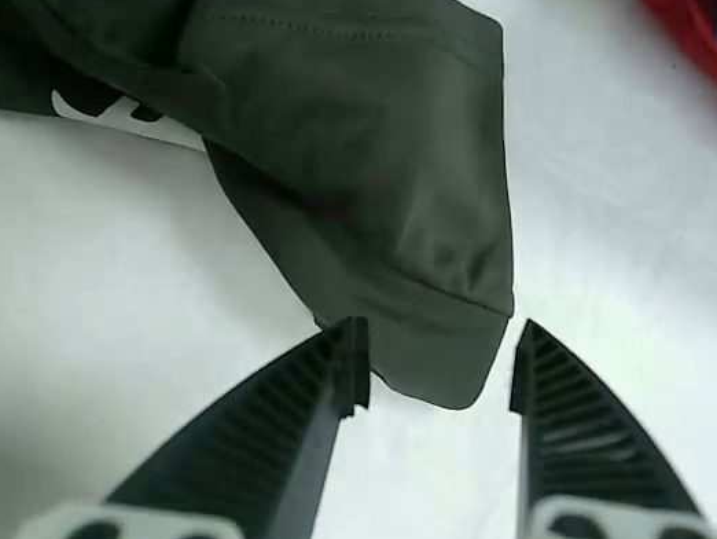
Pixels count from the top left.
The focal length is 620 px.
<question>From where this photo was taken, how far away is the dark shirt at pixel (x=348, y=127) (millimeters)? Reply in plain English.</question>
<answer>The estimated depth of the dark shirt at pixel (x=348, y=127) from the camera is 185 millimeters.</answer>
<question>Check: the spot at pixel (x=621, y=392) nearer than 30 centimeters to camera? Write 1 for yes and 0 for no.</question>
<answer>1</answer>
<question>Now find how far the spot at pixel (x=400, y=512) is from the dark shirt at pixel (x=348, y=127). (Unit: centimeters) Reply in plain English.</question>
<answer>In the real scene, the dark shirt at pixel (x=348, y=127) and the spot at pixel (x=400, y=512) are separated by 13 centimeters, point to point.</answer>
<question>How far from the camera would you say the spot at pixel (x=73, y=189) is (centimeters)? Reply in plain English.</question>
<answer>From the lens, the spot at pixel (x=73, y=189) is about 20 centimeters away.</answer>
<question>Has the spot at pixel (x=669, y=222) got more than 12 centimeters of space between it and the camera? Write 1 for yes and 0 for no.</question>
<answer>1</answer>
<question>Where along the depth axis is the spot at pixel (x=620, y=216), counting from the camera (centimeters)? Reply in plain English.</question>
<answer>The spot at pixel (x=620, y=216) sits 23 centimeters from the camera.</answer>
